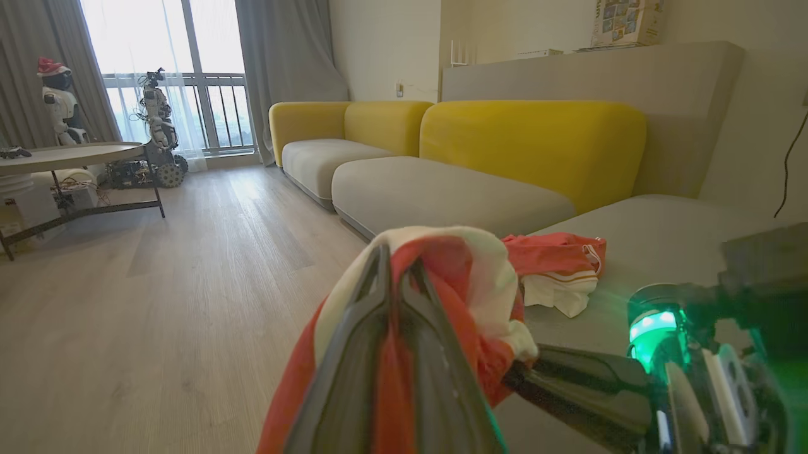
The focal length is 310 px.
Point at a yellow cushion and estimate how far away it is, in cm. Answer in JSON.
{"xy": [562, 145], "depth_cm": 118.2}
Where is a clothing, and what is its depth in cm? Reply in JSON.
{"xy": [557, 259], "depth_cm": 47.5}
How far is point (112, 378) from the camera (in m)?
0.81
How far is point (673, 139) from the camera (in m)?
1.12
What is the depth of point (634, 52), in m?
1.18
